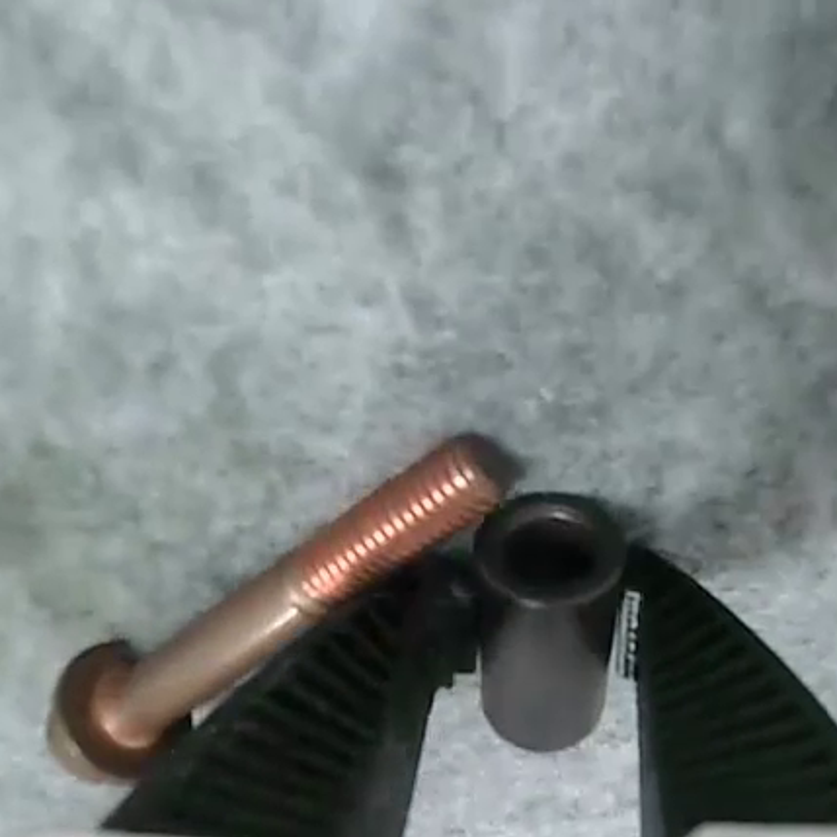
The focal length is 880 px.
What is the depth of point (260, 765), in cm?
8.8
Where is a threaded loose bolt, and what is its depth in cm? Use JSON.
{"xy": [293, 584], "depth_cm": 11.0}
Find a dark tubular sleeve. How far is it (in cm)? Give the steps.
Location: (549, 672)
Opposite edges: (486, 623), (613, 623)
Size in pixels = 613 - 486 = 127 px
Physical size: about 1.5 cm
Depth = focal length * physical size / size in pixels = 880 * 1.5 / 127 = 10.4 cm
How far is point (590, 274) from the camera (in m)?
0.085
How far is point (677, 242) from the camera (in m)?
0.083
